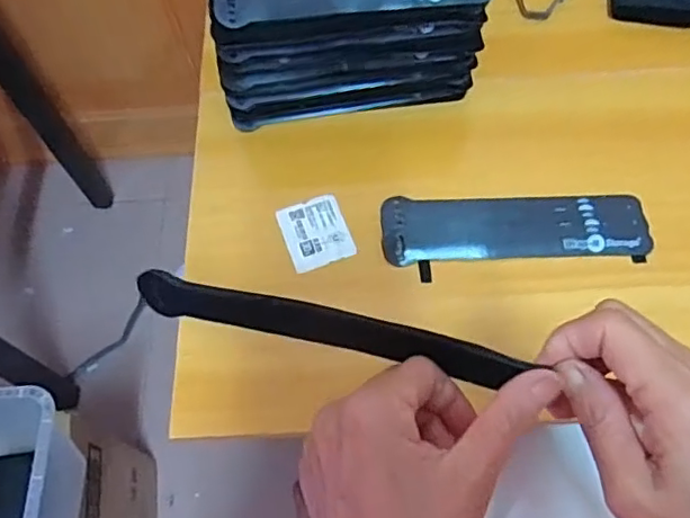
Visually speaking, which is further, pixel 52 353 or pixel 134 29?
pixel 52 353

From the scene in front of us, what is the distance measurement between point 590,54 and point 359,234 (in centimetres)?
29.1

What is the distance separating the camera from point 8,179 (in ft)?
3.683

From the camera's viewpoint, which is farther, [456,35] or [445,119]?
[445,119]

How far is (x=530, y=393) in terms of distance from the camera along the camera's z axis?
9.55 inches

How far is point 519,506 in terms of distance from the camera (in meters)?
0.490

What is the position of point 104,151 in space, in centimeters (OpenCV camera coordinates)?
(-42.0, -18.8, 111.9)

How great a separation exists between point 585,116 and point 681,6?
135 millimetres

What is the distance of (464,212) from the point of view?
0.506m

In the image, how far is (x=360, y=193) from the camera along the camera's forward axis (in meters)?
0.522

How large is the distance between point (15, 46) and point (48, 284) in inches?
16.22

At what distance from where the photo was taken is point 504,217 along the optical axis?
1.646ft

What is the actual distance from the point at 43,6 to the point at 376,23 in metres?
0.598

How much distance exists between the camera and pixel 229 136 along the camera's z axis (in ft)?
1.836

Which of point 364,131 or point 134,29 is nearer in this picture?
point 364,131

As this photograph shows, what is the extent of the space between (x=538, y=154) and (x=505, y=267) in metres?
0.140

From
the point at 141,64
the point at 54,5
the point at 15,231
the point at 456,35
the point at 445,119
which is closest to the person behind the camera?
the point at 456,35

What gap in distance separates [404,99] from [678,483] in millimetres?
392

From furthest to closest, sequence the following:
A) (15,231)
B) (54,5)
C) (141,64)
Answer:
(15,231) → (141,64) → (54,5)

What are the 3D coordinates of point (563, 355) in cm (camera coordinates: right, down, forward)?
(8.9, 3.9, 26.0)

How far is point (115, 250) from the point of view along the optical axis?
3.784ft

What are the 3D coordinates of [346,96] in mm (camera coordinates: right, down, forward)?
(1, -138, 541)

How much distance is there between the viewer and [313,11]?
0.466m
